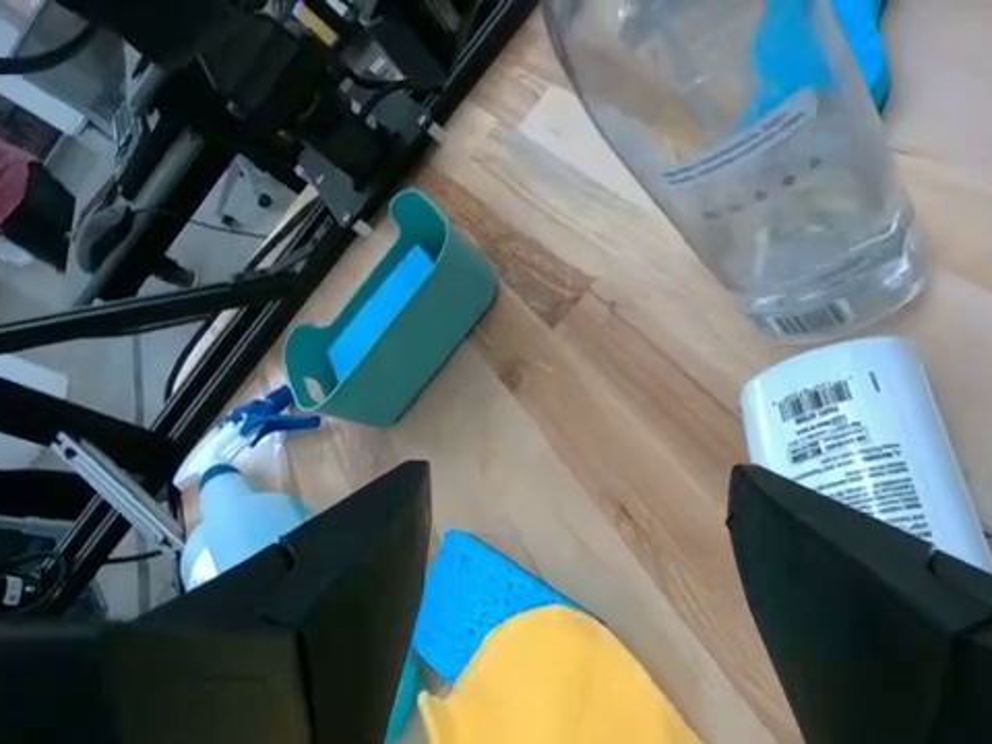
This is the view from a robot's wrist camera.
**Must the small white labelled bottle near <838, 410> go left or right to be in the horizontal centre of the picture?**
left

**With respect to the yellow cloth near <552, 685>, is the small white labelled bottle near <838, 410> on the right or the left as seen in the photo?**
right

**In the picture, is the blue sponge near <484, 590> further left or further right than the small white labelled bottle near <838, 410>?**
left

**In the image, does the yellow cloth near <552, 685> appear up or down from the small white labelled bottle near <838, 410>?**
down

